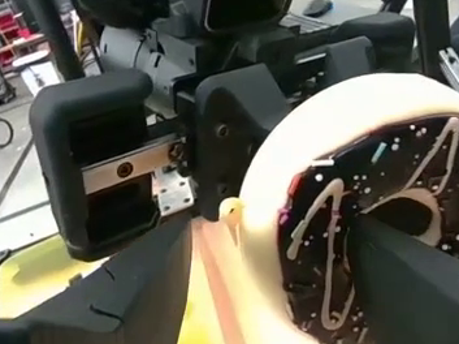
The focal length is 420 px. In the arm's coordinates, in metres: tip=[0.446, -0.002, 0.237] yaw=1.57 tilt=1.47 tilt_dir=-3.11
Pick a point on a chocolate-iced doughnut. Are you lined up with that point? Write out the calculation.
Chocolate-iced doughnut: pixel (380, 150)
Going straight down, the gripper lands at: (271, 228)
Offset right in the picture ≈ 0.029 m
Offset up in the picture ≈ -0.009 m, after correcting for the viewing angle (in raw pixels, the point is above the landing spot)
Picture right, in the arm's axes = (cos(yaw), sin(yaw)) = (cos(1.57), sin(1.57)) = (0.001, 1.000)
Picture up, in the arm's axes = (-sin(yaw), cos(yaw)) = (-1.000, 0.001)
Move = offset right × picture right + offset up × picture up = 0.029 × (0.001, 1.000) + (-0.009) × (-1.000, 0.001) = (0.009, 0.029) m
Goal = tip + move = (0.446, -0.002) + (0.009, 0.029) = (0.455, 0.027) m
Length of the move = √(0.009² + 0.029²) = 0.030 m
Lined up (within 0.02 m)? 0.030 ≥ 0.02, so no
